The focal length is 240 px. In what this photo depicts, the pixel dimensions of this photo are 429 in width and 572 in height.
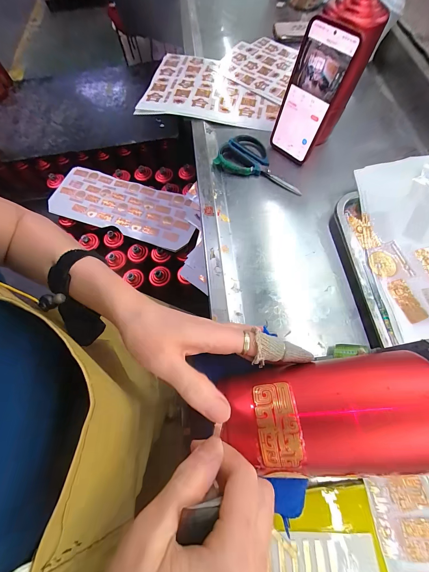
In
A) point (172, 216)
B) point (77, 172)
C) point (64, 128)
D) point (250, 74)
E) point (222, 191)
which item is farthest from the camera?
point (64, 128)

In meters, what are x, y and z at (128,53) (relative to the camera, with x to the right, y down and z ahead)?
(-0.477, -1.295, 1.334)

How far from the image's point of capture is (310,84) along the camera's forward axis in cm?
36.1

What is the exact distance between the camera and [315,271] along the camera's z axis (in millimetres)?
352

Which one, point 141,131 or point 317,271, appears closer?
point 317,271

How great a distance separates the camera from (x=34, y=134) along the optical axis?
1.105 m

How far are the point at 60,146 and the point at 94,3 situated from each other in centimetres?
140.9

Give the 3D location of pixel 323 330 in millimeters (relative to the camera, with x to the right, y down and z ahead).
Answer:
(145, 59, 321)

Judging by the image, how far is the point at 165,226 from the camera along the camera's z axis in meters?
0.869

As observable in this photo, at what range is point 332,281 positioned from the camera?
0.345 m

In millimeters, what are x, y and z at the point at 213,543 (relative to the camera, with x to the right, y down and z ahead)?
(0, 136, 126)

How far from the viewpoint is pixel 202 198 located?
0.402 m

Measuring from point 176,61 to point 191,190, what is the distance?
0.289 metres

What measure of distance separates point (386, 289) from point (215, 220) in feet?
0.877

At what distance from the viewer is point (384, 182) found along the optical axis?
38.7cm

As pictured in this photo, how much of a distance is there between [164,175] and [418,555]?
44.71 inches

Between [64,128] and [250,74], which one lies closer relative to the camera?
[250,74]

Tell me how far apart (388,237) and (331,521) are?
1.230ft

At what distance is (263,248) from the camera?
367mm

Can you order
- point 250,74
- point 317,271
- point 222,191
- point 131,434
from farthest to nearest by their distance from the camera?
point 250,74 → point 222,191 → point 317,271 → point 131,434

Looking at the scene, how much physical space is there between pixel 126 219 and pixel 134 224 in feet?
0.121

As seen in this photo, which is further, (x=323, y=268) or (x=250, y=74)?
(x=250, y=74)

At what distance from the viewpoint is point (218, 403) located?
0.168 metres
